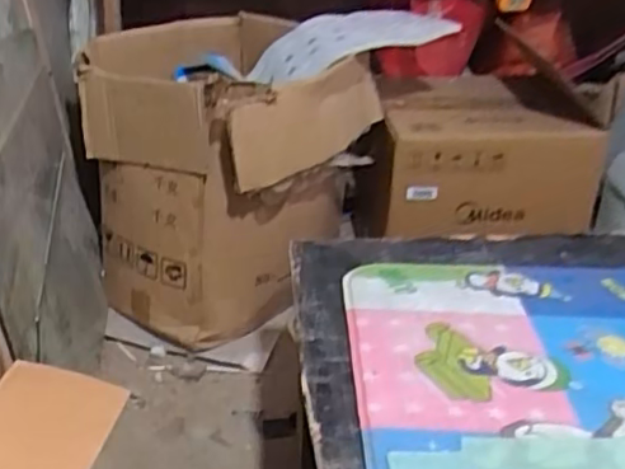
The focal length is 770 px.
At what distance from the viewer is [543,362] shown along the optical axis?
858mm

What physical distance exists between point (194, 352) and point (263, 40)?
59.5 centimetres

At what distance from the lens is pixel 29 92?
1139mm

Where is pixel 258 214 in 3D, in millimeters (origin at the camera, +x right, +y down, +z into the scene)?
(-85, -31, 1186)

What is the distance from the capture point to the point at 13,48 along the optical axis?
3.462 feet

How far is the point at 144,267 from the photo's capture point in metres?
1.283

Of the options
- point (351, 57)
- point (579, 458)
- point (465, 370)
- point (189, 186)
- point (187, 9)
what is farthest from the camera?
point (187, 9)

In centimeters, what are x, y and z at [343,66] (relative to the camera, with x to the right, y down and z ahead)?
(4.7, -27.0, 126.3)

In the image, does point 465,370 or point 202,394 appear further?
point 202,394

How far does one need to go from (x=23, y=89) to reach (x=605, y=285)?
2.688 ft

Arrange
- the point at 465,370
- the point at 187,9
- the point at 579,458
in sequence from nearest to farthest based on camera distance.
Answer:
the point at 579,458 < the point at 465,370 < the point at 187,9

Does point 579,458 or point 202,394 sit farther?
point 202,394

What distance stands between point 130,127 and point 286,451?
0.575m

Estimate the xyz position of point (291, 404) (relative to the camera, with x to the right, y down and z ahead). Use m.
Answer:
(-0.034, 0.264, 1.192)

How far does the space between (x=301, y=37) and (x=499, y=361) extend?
2.397 feet

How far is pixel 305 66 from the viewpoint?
1364mm

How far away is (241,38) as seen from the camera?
4.711 feet

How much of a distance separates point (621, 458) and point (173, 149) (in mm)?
787

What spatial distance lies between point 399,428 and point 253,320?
61.2 centimetres

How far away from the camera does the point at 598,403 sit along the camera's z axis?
0.808m

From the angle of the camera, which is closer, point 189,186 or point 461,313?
point 461,313

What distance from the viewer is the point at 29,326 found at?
0.968 metres

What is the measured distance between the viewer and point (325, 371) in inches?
33.03
